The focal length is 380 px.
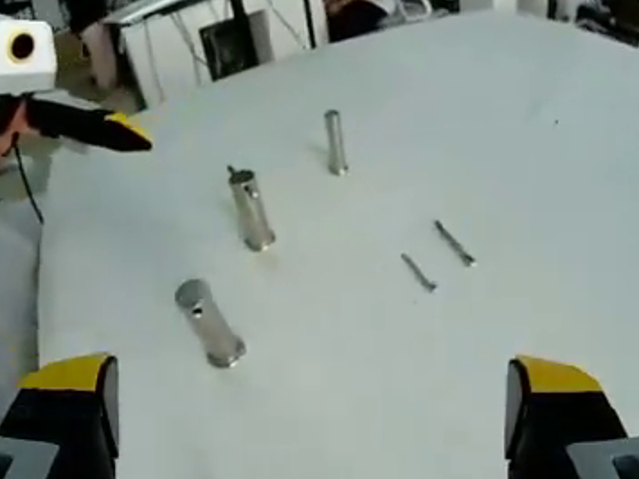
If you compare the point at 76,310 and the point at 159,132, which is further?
the point at 159,132

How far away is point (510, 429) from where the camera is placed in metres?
0.090

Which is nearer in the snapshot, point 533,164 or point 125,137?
point 125,137

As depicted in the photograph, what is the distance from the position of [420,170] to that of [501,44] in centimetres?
48.4

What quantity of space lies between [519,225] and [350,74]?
0.387 meters

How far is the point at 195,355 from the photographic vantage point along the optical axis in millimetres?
238

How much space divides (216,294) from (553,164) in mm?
339

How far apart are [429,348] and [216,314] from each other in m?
0.127

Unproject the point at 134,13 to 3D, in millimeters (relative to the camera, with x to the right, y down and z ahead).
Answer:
(-331, -399, 541)

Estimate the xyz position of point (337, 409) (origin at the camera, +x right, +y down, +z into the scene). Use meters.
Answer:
(0.011, 0.097, 0.203)

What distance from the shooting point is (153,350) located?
0.243 meters

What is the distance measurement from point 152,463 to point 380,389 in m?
0.141

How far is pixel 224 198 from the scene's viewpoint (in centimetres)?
36.1

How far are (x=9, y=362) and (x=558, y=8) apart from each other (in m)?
4.311

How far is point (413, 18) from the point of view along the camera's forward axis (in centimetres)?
212.4

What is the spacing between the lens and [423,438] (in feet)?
0.600

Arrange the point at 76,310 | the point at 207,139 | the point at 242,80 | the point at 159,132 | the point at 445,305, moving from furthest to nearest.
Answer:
the point at 242,80 → the point at 159,132 → the point at 207,139 → the point at 76,310 → the point at 445,305

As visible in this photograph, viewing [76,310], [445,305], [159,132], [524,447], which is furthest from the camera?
[159,132]

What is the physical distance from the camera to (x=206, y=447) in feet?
0.625

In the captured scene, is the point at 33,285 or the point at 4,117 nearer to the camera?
the point at 4,117

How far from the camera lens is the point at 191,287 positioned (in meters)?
0.195

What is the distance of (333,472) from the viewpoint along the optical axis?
0.578 feet

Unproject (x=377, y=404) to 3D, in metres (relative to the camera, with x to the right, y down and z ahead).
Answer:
(0.033, 0.094, 0.203)
